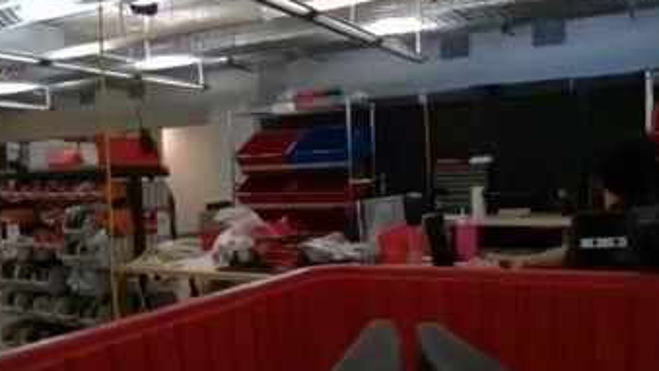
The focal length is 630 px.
[request] How far does the surface at (432, 362) lie from the point of view of this shot? (Unit: cm)
[reply] 9
[request] The surface at (183, 148) — depth? (Unit: cm)
[reply] 588
[request] How far does the camera sit from the surface at (387, 6)? (Unit: cm)
[reply] 556
[request] If I'm looking through this camera, how far away is the surface at (498, 237)? (Unit: cm)
[reply] 495
[request] Can you tell how far the surface at (479, 61) is from the camera? (Unit: cm)
[reply] 563
[request] Straight-line distance, the surface at (479, 61) to the surface at (63, 4)? (Unit: cm)
[reply] 348
[request] need distance the surface at (432, 362) to the surface at (387, 6)
(Unit: cm)
[reply] 571
